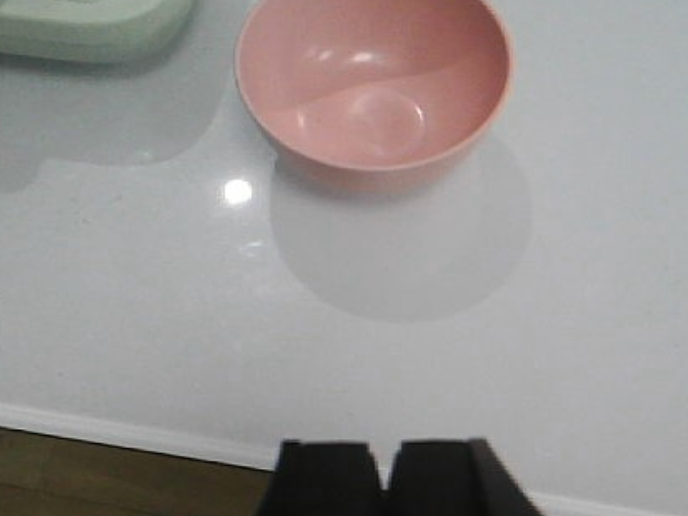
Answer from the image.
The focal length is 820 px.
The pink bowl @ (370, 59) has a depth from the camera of 0.454 meters.
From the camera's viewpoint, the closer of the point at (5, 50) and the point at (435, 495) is the point at (435, 495).
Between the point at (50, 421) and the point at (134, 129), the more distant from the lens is the point at (134, 129).
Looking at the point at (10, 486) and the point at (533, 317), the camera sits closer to the point at (533, 317).
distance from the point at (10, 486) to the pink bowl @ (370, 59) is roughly 0.936 meters
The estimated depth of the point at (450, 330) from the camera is 0.396 meters.
